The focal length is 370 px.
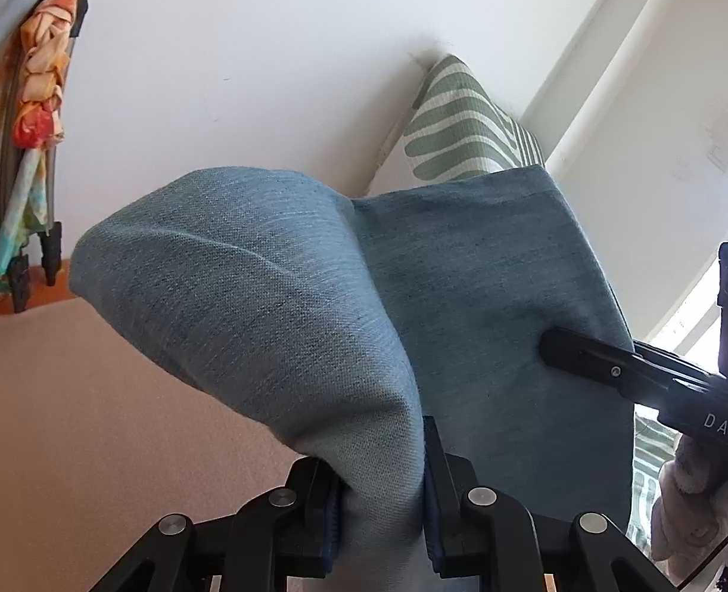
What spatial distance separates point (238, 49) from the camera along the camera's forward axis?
0.335 meters

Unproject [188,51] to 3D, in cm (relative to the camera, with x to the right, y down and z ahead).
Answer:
(-19.0, -26.7, 29.8)

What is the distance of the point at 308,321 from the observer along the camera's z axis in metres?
0.081

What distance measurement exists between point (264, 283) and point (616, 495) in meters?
0.201

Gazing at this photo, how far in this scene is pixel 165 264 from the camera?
0.077 meters

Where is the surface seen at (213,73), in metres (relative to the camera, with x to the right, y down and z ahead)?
(-0.172, -0.257, 0.339)

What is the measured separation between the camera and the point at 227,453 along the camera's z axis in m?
0.261

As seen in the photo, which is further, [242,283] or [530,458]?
[530,458]

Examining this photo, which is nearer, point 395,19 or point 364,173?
point 395,19

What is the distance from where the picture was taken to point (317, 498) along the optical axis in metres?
0.075

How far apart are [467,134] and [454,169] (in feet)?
0.206

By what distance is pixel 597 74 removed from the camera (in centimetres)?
75.7

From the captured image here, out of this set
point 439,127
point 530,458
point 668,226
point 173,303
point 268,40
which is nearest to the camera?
point 173,303

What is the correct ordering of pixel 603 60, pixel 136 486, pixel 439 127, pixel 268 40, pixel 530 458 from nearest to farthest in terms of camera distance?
pixel 530 458 < pixel 136 486 < pixel 268 40 < pixel 439 127 < pixel 603 60

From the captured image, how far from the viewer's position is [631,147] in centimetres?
98.0

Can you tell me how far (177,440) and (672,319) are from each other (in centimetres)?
150.8

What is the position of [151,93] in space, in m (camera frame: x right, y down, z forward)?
(-0.229, -0.224, 0.304)

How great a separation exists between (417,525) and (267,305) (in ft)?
0.226

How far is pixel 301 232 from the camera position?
0.314 feet

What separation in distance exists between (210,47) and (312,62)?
0.475 feet

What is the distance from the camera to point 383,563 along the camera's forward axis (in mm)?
85

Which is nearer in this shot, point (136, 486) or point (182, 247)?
point (182, 247)

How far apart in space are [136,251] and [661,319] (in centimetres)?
147.2
